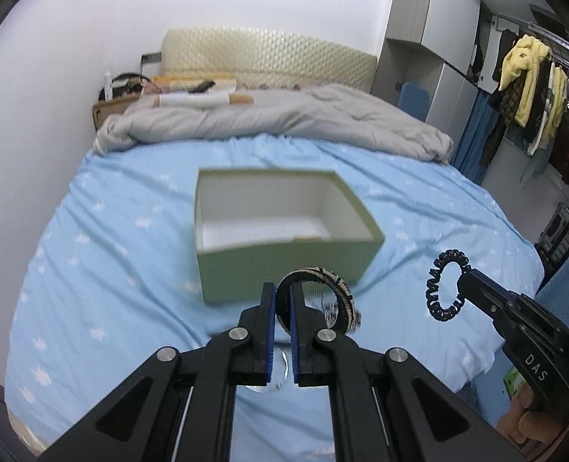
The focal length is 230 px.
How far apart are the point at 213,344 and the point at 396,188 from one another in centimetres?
67.2

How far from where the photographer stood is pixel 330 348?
7.2cm

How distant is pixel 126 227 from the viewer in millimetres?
356

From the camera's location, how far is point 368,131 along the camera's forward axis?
2.702 ft

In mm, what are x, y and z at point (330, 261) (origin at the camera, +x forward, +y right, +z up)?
(287, 57, -38)

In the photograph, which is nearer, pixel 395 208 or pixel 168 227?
pixel 168 227

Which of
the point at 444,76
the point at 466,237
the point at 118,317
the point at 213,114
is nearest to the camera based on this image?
the point at 118,317

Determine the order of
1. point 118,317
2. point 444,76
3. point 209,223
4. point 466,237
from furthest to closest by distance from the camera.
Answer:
point 444,76 > point 466,237 > point 209,223 > point 118,317

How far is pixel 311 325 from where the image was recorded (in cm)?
9.0

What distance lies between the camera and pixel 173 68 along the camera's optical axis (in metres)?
1.222

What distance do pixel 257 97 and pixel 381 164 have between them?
704 mm

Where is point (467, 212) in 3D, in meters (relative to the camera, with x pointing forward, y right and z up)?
(0.640, 0.655, 0.066)

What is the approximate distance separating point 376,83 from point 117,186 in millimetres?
2133

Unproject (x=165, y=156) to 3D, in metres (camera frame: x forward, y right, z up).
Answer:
(0.560, -0.329, 0.208)

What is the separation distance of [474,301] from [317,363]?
13.2 cm

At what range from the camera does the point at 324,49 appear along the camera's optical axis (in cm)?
139.4

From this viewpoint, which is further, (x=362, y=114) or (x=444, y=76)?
(x=444, y=76)

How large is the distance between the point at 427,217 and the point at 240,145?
0.580 metres

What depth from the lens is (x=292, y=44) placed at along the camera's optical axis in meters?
1.330

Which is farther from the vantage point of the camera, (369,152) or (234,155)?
(369,152)

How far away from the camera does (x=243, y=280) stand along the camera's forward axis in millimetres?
267

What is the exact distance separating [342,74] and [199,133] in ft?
5.058

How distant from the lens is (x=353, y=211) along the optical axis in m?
0.361
